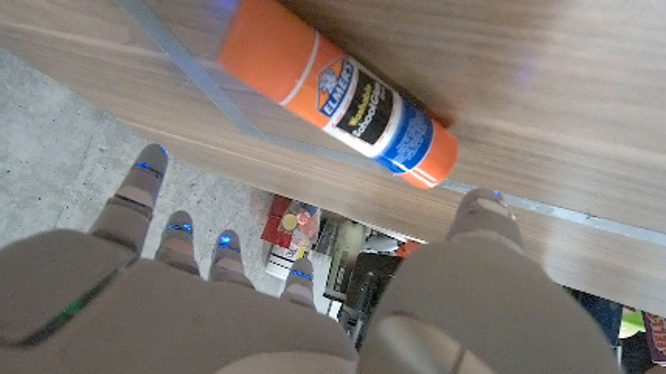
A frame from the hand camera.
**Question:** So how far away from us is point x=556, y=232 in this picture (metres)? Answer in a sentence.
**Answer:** The camera's distance to point x=556, y=232 comes out to 0.257 metres.

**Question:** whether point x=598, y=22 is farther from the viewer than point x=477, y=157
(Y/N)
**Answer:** N

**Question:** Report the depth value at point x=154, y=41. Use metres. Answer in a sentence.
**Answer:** Point x=154, y=41 appears at a camera distance of 0.185 metres.

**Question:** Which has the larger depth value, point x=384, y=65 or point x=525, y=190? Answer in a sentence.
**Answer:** Checking point x=384, y=65 against point x=525, y=190, the farther from the camera turns out to be point x=525, y=190.

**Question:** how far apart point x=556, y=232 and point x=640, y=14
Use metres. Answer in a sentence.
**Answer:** As the crow flies, point x=556, y=232 to point x=640, y=14 is 0.204 metres.

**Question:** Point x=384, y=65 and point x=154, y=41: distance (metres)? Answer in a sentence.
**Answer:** The direct distance between point x=384, y=65 and point x=154, y=41 works out to 0.130 metres.

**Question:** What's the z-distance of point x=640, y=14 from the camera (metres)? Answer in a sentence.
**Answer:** In camera coordinates, point x=640, y=14 has a depth of 0.085 metres.

